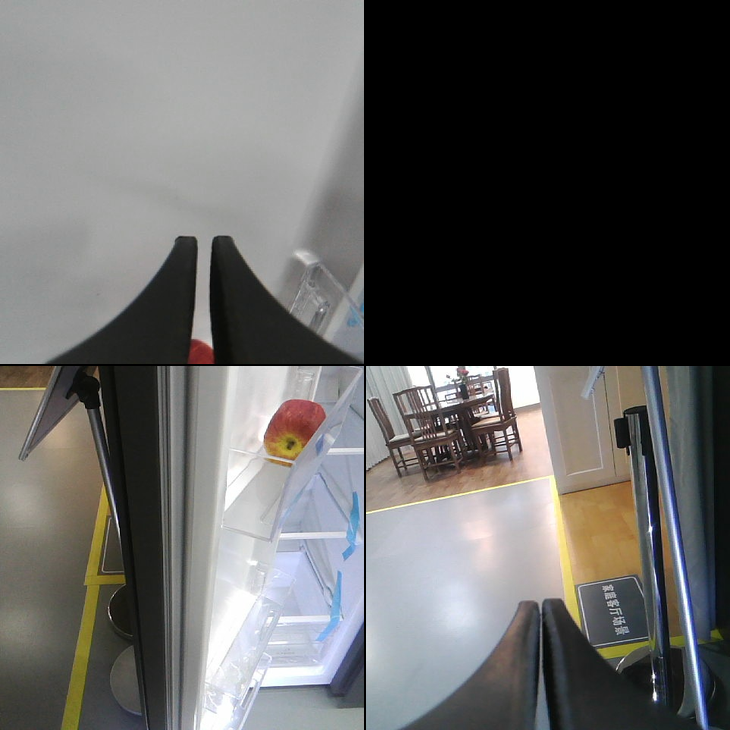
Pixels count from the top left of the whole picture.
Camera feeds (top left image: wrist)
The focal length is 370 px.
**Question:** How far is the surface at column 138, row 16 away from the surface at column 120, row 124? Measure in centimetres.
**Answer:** Just about 5.1 centimetres.

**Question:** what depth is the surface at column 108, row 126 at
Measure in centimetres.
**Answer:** It's 18.6 centimetres away.

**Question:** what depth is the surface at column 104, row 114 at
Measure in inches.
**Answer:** 7.3 inches or so.

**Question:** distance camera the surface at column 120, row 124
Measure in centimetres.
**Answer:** I'd estimate 18.6 centimetres.

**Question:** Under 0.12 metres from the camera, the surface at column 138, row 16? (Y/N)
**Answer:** N

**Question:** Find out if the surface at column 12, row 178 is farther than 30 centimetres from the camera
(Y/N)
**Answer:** N

